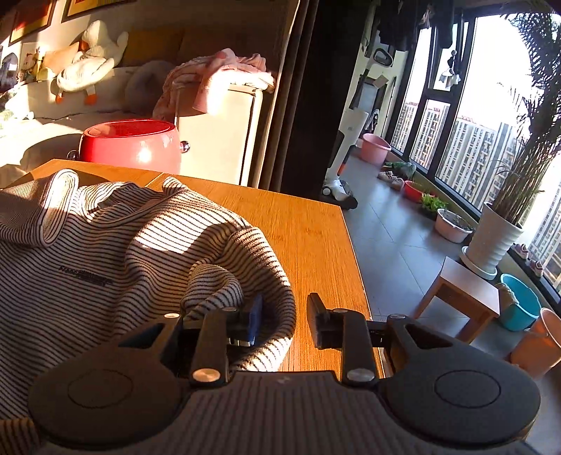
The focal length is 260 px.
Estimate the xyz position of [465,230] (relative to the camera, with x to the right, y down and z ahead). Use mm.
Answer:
(1360, -53, 1608)

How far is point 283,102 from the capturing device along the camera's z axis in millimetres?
845

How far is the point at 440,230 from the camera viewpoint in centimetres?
172.6

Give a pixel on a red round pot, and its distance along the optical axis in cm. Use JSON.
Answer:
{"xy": [130, 144], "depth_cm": 41.3}

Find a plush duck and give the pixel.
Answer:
[88,67]

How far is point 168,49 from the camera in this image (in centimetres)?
110.1

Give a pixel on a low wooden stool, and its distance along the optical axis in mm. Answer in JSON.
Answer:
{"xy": [459, 291], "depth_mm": 818}

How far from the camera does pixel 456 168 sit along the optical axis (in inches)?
82.32

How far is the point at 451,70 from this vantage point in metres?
1.845

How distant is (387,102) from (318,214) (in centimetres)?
382.7

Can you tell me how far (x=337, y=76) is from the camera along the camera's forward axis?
102.7 centimetres

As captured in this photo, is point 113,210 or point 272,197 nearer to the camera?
point 113,210

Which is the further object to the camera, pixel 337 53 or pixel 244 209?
pixel 337 53

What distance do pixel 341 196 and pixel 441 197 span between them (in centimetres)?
122.6

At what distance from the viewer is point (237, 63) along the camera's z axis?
2.115 feet

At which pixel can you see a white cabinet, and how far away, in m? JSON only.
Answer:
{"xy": [224, 140], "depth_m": 0.707}

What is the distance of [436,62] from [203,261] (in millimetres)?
3472

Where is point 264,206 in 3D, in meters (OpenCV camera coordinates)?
(-0.024, -0.040, 0.327)

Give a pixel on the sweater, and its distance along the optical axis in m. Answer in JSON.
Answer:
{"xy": [105, 252], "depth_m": 0.158}

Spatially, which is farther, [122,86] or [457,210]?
[457,210]

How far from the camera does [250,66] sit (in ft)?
2.292

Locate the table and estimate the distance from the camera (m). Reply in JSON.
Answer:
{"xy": [298, 217], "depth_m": 0.321}

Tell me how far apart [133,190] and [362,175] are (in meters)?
2.567
